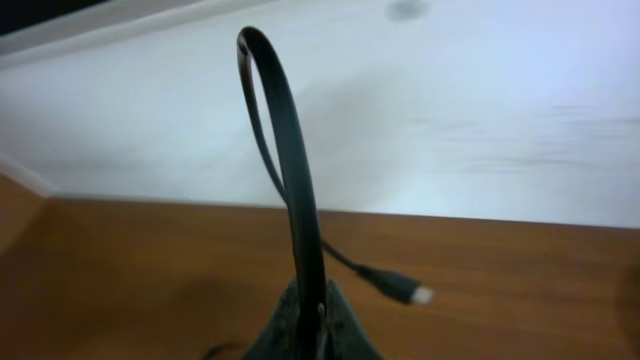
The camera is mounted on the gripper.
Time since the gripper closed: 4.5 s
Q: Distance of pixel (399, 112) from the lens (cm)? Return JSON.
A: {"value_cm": 36.7}
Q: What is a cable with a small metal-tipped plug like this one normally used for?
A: Charging or connecting electronic devices
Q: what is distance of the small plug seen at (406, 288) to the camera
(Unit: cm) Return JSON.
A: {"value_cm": 45.6}
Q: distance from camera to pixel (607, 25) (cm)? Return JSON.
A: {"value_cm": 24.6}
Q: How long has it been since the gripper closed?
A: It has been 4.5 s since the gripper closed.
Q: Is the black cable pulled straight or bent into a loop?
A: It is bent into a tall, narrow loop.
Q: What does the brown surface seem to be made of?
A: It seems to be made of wood or a wood-look material.
